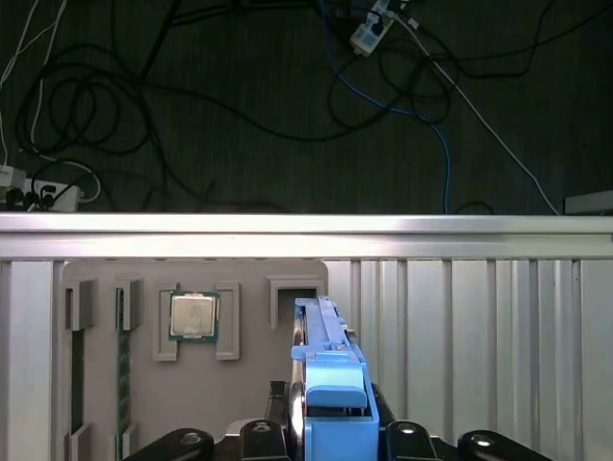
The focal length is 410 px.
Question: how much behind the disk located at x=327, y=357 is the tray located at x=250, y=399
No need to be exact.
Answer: around 0.19 meters

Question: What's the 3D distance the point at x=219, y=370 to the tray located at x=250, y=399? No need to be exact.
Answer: around 0.03 meters

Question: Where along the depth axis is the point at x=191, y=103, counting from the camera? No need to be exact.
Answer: around 1.17 meters

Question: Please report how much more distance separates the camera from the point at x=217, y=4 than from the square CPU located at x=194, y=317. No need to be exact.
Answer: around 0.88 meters

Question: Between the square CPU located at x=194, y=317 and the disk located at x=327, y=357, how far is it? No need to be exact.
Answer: around 0.20 meters

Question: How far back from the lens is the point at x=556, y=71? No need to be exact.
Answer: around 1.28 meters

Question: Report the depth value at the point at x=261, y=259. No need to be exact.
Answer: around 0.34 meters

